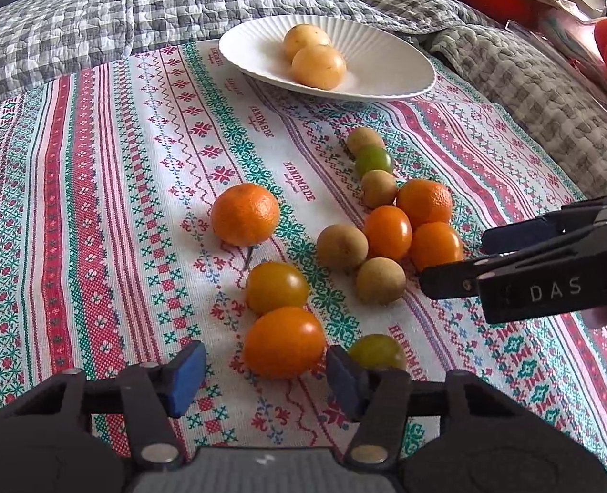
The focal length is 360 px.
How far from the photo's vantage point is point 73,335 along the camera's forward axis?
0.155 m

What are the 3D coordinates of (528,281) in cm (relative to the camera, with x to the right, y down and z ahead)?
(8.3, 1.1, 11.0)

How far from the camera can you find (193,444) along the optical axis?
0.132m

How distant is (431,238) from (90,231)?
208 mm

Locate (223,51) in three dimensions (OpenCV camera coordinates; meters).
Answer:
(-0.067, -0.177, 0.281)

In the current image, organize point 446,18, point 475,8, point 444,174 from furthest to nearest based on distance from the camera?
1. point 475,8
2. point 446,18
3. point 444,174

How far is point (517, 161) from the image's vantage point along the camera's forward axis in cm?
30.5

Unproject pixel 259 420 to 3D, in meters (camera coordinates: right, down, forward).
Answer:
(-0.019, 0.077, 0.145)

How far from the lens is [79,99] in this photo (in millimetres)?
283

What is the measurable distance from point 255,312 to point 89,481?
130 mm

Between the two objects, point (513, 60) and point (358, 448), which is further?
point (513, 60)

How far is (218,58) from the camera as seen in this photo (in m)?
0.347

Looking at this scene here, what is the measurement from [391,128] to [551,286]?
230 millimetres

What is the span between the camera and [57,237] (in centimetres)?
19.0

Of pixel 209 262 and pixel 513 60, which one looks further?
pixel 513 60

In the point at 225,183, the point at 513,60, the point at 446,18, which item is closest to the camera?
the point at 225,183

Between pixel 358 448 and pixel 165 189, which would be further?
pixel 165 189

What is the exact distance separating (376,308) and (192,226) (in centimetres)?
11.8

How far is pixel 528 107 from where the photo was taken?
358mm

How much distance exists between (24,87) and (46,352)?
33.2 centimetres

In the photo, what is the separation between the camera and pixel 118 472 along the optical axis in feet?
0.152

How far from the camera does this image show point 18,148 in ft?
0.749

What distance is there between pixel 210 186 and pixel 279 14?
295mm
